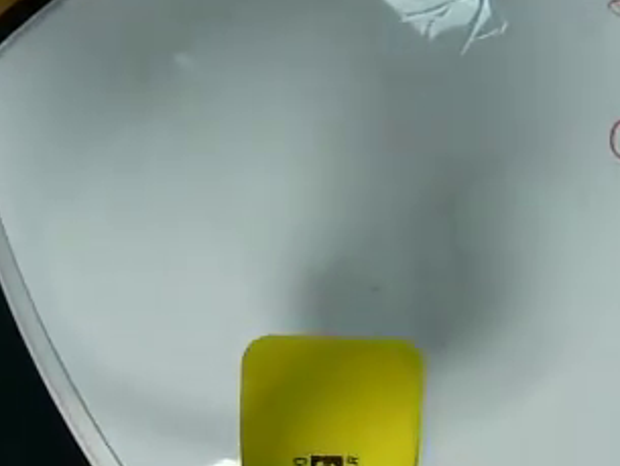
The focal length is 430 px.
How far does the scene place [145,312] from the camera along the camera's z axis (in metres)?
0.199

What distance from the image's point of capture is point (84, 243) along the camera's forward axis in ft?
0.686

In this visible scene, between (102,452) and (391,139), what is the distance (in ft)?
0.724

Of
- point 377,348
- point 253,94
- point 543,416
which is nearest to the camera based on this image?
point 377,348

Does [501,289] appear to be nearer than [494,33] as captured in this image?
Yes

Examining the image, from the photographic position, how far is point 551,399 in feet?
0.583

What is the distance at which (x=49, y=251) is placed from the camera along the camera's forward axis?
0.210 metres

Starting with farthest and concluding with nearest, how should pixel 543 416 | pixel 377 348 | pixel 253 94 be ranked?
pixel 253 94, pixel 543 416, pixel 377 348

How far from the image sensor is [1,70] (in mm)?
244

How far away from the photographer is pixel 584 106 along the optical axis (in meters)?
0.209

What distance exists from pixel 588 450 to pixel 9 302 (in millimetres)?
337

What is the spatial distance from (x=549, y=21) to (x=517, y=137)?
10.0 centimetres

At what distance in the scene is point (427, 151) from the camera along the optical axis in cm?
20.7

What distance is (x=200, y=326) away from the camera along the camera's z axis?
0.643 ft

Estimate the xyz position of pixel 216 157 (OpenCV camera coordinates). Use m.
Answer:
(-0.047, -0.039, 0.213)

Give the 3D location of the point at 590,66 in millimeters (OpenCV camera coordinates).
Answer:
(173, -112, 214)

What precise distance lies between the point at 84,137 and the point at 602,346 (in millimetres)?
309

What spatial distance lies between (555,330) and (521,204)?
0.217 feet

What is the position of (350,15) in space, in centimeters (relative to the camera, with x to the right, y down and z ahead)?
(2.2, -12.8, 22.7)

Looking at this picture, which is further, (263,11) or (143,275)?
(263,11)

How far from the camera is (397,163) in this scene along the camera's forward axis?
0.206 metres

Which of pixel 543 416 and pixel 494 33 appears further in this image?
pixel 494 33

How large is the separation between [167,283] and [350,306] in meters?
0.089
